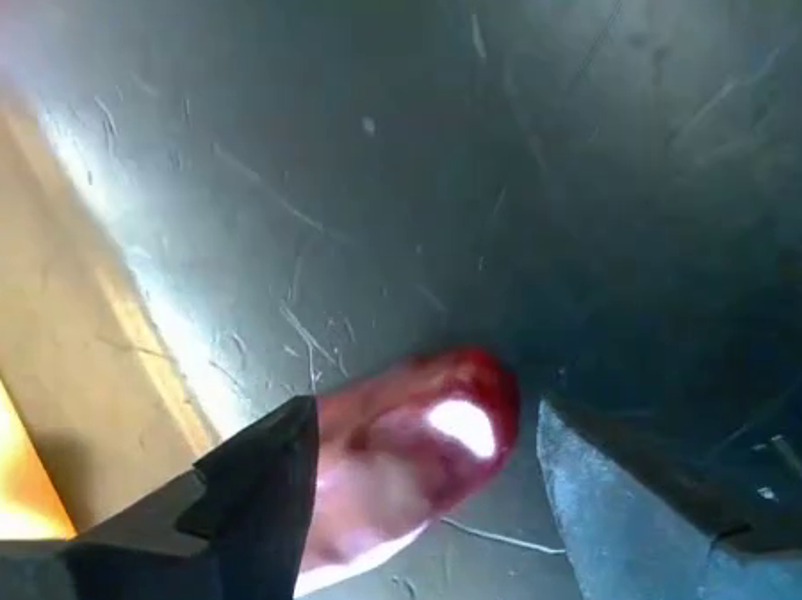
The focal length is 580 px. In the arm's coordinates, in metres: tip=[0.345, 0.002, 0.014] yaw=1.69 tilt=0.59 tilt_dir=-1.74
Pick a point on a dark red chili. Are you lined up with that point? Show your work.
Dark red chili: at (425, 447)
Spot straight below the gripper: (450, 416)
Gap right in the image ≈ -0.005 m
Gap up in the image ≈ -0.006 m
Image right, in the arm's axes = (cos(yaw), sin(yaw)) = (cos(1.69), sin(1.69)) = (-0.119, 0.993)
Image up, in the arm's axes = (-sin(yaw), cos(yaw)) = (-0.993, -0.119)
Move = gap right · image right + gap up · image up = -0.005 · (-0.119, 0.993) + (-0.006) · (-0.993, -0.119) = (0.007, -0.004) m
New position = tip + move = (0.345, 0.002) + (0.007, -0.004) = (0.352, -0.002) m
Distance to move = √(0.007² + (-0.004)²) = 0.008 m
Lined up (within 0.02 m)? 0.008 < 0.02, so yes
